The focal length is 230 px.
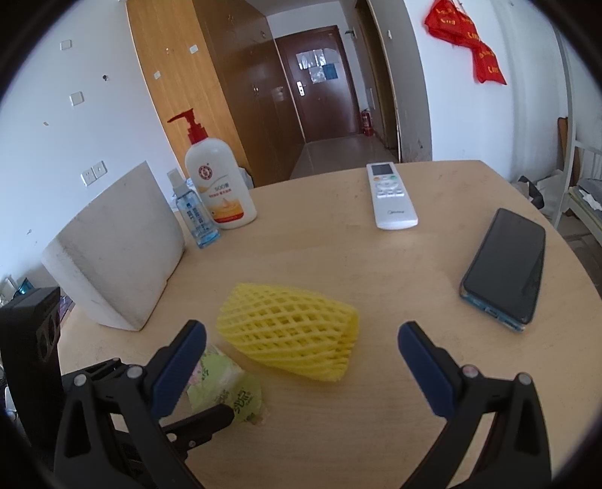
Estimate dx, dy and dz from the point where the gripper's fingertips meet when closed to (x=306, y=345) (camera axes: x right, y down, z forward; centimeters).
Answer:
(0.2, 1.8, 0.5)

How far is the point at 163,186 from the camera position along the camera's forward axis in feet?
4.673

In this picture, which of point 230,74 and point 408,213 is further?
point 230,74

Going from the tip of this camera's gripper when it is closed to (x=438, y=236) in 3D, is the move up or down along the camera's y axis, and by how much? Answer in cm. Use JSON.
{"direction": "up", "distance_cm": 5.9}

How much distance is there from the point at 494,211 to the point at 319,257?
24.9cm

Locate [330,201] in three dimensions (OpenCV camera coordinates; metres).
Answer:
(0.044, -0.082, 0.338)

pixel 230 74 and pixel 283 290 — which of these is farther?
pixel 230 74

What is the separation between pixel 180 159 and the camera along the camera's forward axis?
5.109 ft

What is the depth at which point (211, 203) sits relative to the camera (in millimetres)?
326

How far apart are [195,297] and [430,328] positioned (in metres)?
0.250

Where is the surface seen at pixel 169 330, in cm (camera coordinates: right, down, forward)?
(-15.1, 8.5, 22.4)

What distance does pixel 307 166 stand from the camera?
2695mm

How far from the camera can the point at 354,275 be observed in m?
0.217

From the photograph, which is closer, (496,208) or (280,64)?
(496,208)

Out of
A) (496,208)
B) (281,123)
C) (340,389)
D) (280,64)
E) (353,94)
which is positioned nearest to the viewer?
(340,389)

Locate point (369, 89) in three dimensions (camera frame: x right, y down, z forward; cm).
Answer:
(96.0, -235.3, 253.0)

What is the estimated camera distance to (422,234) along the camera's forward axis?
234 mm

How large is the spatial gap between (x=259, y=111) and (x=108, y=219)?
2081mm

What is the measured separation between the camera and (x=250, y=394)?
5.64 inches

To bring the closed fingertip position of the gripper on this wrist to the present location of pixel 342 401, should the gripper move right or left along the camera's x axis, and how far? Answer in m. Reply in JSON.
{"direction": "right", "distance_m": 0.027}

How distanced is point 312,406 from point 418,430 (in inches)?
2.97

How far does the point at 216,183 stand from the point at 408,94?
68.17 inches

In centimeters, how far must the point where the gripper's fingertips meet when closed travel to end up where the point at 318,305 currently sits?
2.3

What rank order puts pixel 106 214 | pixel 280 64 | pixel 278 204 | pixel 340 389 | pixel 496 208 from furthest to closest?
pixel 280 64 > pixel 278 204 > pixel 496 208 > pixel 106 214 > pixel 340 389

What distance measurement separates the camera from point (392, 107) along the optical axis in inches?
84.47

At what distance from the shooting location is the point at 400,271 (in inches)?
8.05

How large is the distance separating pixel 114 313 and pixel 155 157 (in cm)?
160.1
